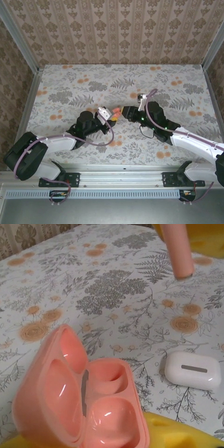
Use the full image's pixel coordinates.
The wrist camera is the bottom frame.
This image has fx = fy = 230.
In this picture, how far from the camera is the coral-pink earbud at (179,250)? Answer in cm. 6
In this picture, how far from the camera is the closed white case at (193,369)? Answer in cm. 25
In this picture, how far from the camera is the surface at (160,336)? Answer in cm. 32
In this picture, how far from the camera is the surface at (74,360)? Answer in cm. 10
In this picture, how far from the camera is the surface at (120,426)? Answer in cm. 7
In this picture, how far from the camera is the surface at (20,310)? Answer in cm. 38
